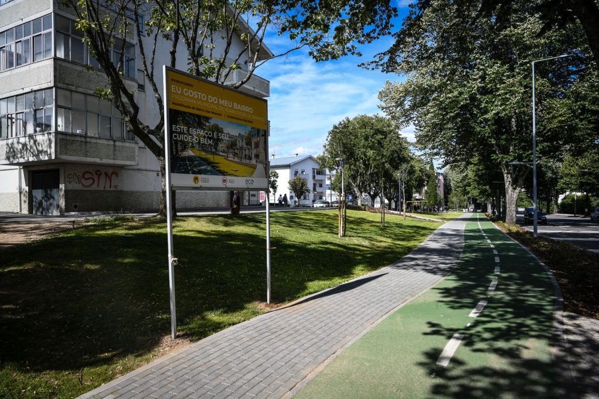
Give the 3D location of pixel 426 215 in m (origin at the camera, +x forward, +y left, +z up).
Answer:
(54.88, -18.41, -2.30)

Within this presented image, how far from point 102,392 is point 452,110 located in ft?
79.0

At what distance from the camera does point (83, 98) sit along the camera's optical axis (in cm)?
2094

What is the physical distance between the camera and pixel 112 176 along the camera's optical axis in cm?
2409

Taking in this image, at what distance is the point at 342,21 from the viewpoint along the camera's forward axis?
8.88 meters

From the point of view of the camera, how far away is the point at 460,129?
25.1 m

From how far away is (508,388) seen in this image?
3889mm

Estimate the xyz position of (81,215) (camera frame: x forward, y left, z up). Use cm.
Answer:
(1950, 1129, -82)

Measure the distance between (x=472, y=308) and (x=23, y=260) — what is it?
27.5ft

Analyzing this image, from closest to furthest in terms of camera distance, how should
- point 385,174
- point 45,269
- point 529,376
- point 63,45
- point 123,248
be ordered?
point 529,376, point 45,269, point 123,248, point 63,45, point 385,174

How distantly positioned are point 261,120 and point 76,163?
1865 cm

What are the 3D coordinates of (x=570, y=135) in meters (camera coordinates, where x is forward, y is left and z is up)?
(23.03, -16.54, 3.93)

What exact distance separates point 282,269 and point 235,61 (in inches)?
355

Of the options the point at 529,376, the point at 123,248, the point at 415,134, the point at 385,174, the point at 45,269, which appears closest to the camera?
the point at 529,376

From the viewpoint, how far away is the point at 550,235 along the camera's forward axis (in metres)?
24.3

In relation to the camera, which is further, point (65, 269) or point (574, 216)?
point (574, 216)

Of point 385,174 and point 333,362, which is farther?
point 385,174

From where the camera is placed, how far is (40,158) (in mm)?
19625

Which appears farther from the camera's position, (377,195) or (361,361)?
(377,195)

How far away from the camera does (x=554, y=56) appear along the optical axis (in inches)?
805

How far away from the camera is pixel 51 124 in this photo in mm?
19703

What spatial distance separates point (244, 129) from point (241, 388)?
4472 millimetres

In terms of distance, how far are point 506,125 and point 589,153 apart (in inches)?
307
